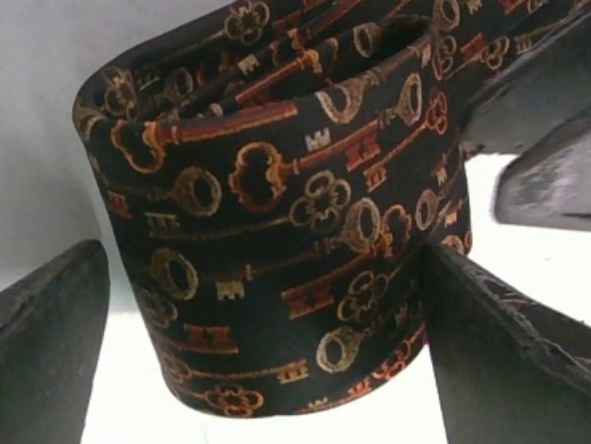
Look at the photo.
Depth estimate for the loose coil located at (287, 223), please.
0.12 m
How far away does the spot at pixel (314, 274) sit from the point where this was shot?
0.12 m
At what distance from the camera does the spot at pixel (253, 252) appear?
0.12 m
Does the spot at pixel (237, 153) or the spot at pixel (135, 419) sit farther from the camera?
the spot at pixel (135, 419)
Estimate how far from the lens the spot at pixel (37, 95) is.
0.13 m
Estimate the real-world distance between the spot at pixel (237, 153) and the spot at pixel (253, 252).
0.02 m
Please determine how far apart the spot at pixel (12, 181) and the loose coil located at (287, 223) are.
0.06 m
